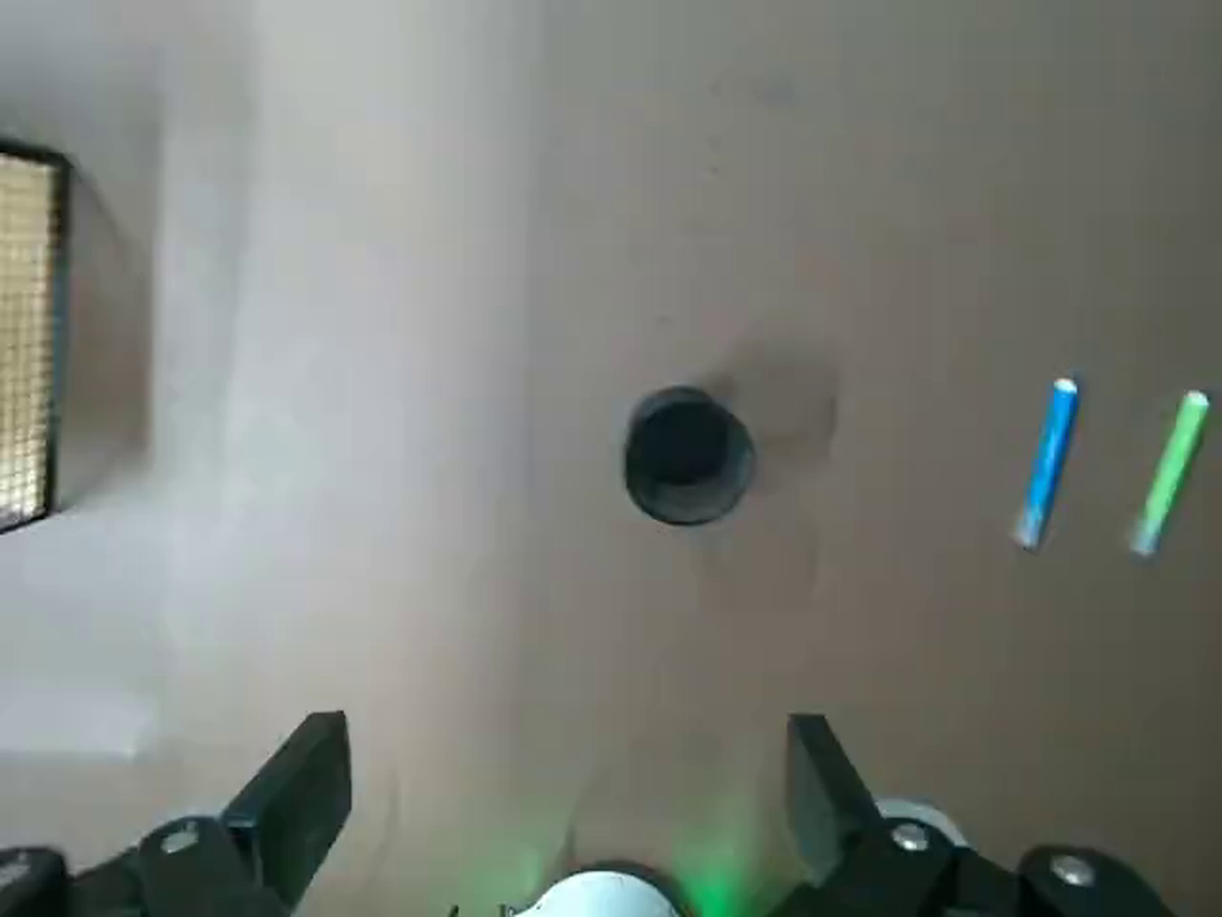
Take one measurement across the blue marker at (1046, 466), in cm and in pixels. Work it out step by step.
Actual size ≈ 14.0 cm
Opposite edges: (1026, 546), (1070, 378)
Apparent size = √((1070 - 1026)² + (546 - 378)²) = 174 px
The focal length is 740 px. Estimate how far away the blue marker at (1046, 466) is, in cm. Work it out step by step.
Depth = focal length · actual size / apparent size = 740 · 14.0 / 174 = 59.5 cm
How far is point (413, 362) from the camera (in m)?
0.59
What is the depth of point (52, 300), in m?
0.59
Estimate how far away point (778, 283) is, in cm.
57.2
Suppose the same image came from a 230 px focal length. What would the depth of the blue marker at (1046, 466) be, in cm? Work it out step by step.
Depth = focal length · actual size / apparent size = 230 · 14.0 / 174 = 18.5 cm
